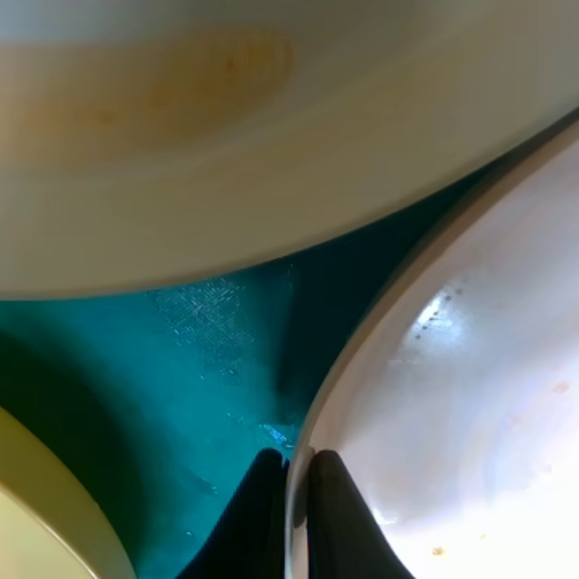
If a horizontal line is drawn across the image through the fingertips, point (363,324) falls above it.
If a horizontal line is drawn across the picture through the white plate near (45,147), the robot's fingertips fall below it.
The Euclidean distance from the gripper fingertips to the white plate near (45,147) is 68 mm.
